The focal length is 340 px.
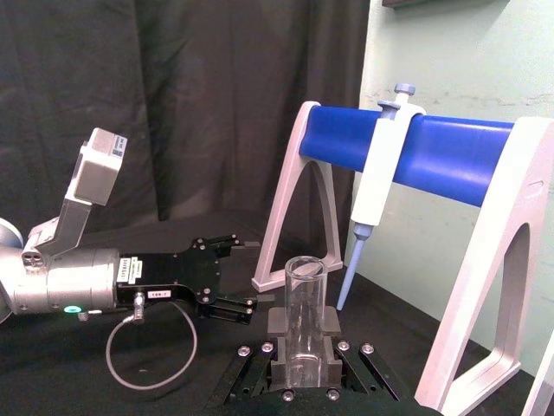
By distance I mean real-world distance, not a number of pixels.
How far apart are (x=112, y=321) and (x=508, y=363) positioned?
47.3 cm

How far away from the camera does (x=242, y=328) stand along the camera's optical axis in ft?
1.45

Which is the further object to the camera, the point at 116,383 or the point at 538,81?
the point at 538,81

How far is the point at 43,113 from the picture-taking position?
0.59m

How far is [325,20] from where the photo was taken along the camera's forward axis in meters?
0.76

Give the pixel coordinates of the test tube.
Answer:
(305, 321)

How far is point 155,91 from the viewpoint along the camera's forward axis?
67.1 centimetres

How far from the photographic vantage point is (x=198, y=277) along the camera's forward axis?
0.34 m

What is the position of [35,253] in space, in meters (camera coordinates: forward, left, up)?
(0.275, 0.196, -0.036)

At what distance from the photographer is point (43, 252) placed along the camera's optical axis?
0.906 ft

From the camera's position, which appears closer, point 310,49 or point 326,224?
point 326,224

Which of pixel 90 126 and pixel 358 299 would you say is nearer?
pixel 358 299

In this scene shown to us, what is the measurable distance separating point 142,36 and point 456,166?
0.59 meters

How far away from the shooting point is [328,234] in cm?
58.6

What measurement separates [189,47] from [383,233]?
64.7 cm

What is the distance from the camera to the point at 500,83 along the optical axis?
61.3 centimetres

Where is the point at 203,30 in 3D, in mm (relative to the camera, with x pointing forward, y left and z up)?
(682, 146, 358)

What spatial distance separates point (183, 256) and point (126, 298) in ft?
0.22
